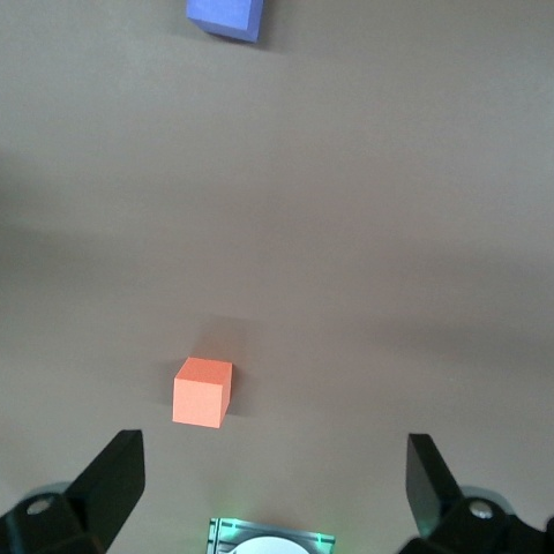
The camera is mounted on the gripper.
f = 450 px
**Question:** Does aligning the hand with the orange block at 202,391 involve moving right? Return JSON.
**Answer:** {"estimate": false}

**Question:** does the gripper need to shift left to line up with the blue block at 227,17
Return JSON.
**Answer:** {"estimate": true}

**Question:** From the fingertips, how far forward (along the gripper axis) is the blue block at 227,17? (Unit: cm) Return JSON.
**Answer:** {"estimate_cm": 29.1}

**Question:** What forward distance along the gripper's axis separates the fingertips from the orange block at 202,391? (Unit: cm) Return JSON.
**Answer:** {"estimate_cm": 37.5}

